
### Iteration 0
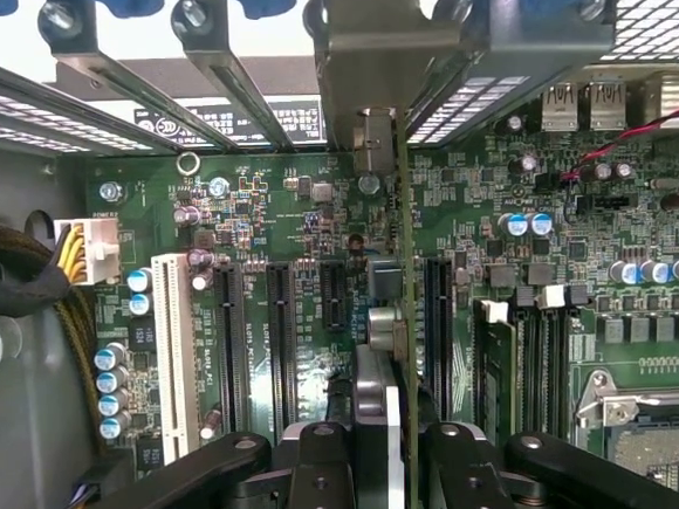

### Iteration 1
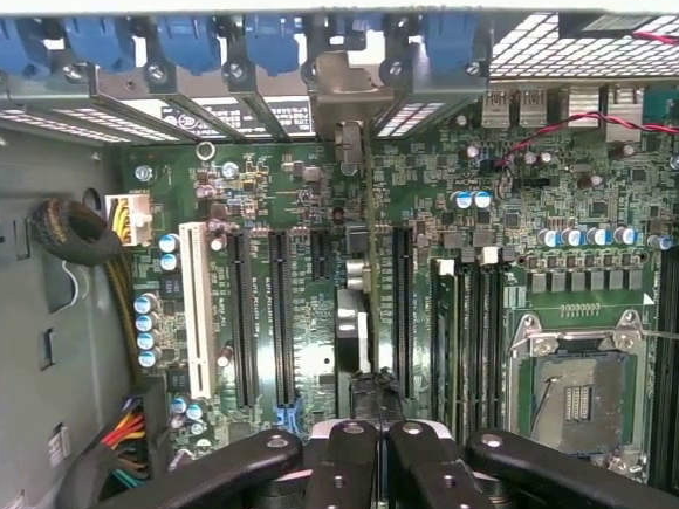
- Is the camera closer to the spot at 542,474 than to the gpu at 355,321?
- yes
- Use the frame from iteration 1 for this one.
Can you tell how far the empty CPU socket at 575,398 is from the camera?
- The empty CPU socket at 575,398 sits about 0.24 metres away.
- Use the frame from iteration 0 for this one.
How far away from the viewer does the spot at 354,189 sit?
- 0.18 metres or so.
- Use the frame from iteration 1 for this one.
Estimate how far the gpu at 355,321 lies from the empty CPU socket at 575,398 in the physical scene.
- About 0.15 metres apart.
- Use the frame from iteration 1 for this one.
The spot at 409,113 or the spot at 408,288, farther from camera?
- I'd go with the spot at 408,288.
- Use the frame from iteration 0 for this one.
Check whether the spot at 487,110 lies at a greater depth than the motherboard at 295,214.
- no
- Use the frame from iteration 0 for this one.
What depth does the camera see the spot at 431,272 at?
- The spot at 431,272 sits about 0.18 metres away.
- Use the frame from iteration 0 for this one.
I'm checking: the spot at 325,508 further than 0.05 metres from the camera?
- yes
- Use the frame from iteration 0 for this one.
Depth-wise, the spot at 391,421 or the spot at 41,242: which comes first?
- It looks like the spot at 391,421 is nearer.
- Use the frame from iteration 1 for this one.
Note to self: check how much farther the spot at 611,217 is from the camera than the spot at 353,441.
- Estimated 0.13 metres.
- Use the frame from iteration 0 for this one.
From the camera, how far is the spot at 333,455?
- The depth is 0.10 metres.
